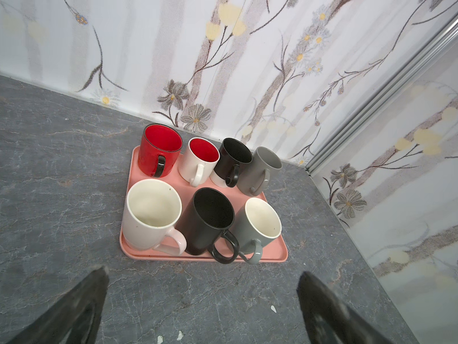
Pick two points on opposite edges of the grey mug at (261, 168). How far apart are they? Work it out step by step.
Real span: about 13.3 cm
Endpoints: (246, 194), (273, 151)
Span in the image = sqrt((273 - 246)^2 + (194 - 151)^2) = 51 px
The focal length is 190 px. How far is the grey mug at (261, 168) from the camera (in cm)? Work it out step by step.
Depth = focal length * real span / span in the image = 190 * 13.3 / 51 = 49.5 cm
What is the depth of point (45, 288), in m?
0.252
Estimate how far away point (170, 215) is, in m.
0.313
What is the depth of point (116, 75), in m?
0.542
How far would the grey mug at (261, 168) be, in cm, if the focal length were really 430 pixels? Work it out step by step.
Depth = focal length * real span / span in the image = 430 * 13.3 / 51 = 112.1 cm
